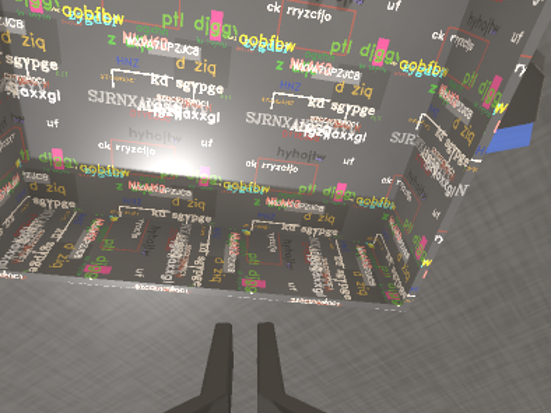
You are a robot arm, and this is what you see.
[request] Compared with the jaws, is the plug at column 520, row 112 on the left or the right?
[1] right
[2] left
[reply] [1]
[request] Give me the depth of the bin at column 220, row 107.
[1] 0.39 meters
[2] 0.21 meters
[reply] [2]
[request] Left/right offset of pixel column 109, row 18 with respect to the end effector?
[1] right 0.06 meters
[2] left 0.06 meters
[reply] [2]
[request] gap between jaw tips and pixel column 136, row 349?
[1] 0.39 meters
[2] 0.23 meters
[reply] [2]
